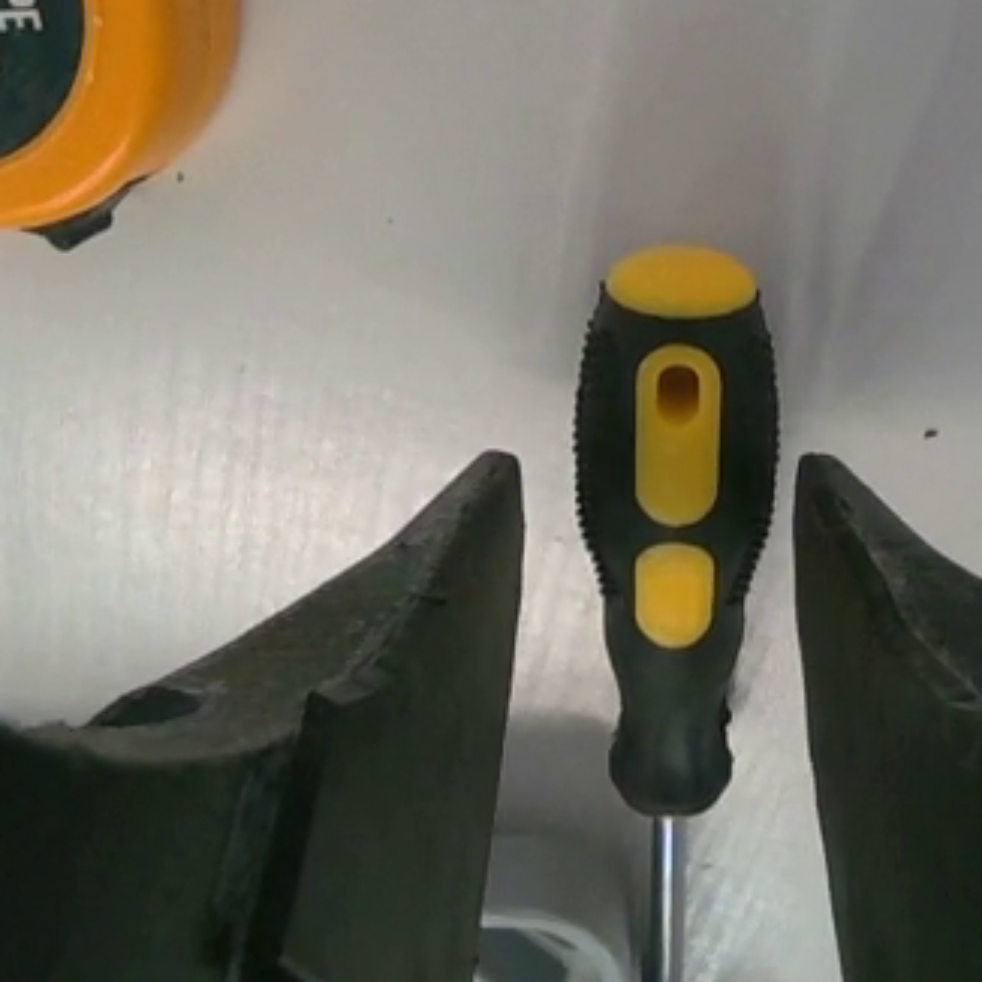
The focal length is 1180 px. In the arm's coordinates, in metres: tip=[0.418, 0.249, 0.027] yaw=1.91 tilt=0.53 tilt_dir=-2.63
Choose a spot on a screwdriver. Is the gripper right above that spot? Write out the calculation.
Screwdriver: pixel (676, 429)
Spot straight below the gripper: (654, 472)
Offset right in the image ~ 0.004 m
Offset up in the image ~ 0.010 m
Image right, in the arm's axes = (cos(yaw), sin(yaw)) = (cos(1.91), sin(1.91)) = (-0.333, 0.943)
Image up, in the arm's axes = (-sin(yaw), cos(yaw)) = (-0.943, -0.333)
Move = offset right * image right + offset up * image up = 0.004 * (-0.333, 0.943) + 0.010 * (-0.943, -0.333) = (-0.011, 0.000) m
Goal = tip + move = (0.418, 0.249) + (-0.011, 0.000) = (0.407, 0.249) m
Distance to move = sqrt((-0.011)**2 + 0.000**2) = 0.011 m
Lined up (within 0.02 m)? 0.011 < 0.02, so yes
